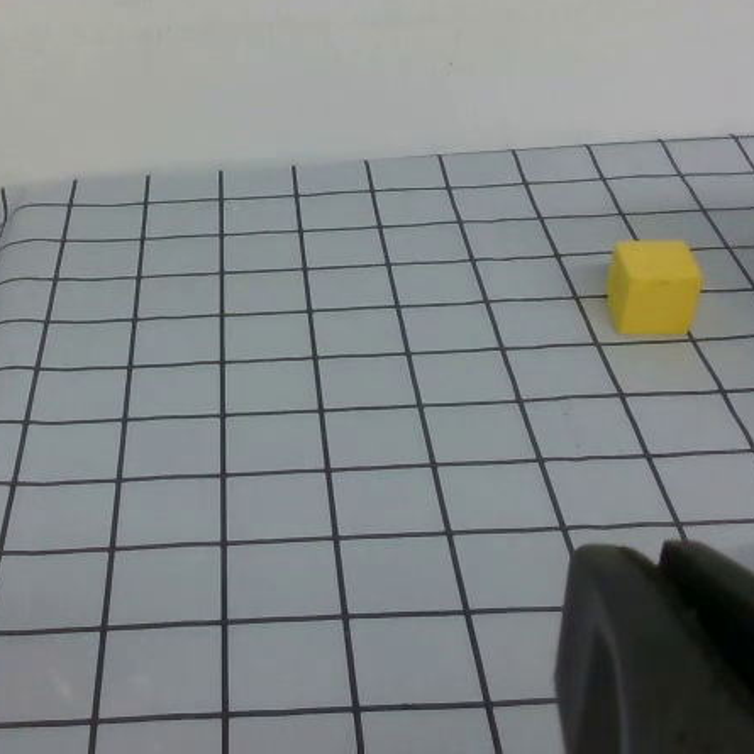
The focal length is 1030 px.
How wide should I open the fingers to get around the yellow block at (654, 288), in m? Around 0.047 meters.
